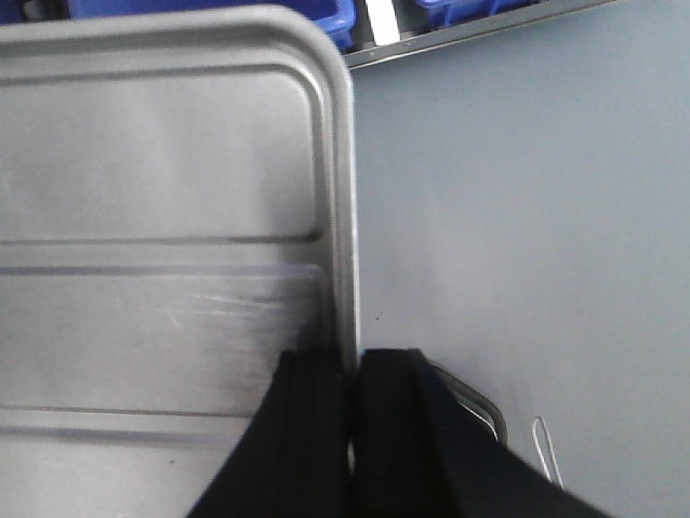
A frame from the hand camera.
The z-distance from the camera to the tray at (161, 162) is 0.119m.
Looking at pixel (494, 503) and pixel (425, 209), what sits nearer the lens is pixel (494, 503).
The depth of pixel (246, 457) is 0.077m.
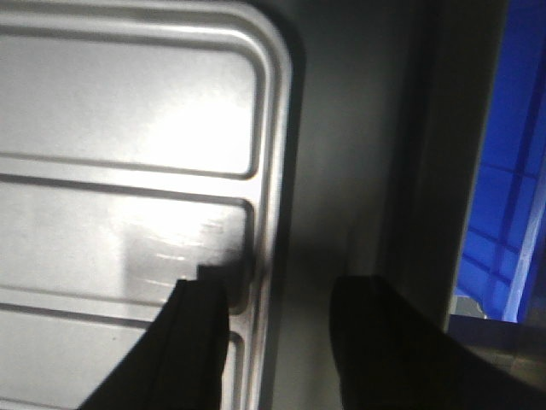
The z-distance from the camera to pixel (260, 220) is 0.129m.
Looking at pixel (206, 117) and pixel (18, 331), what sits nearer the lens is pixel (206, 117).
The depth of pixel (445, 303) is 0.122m.
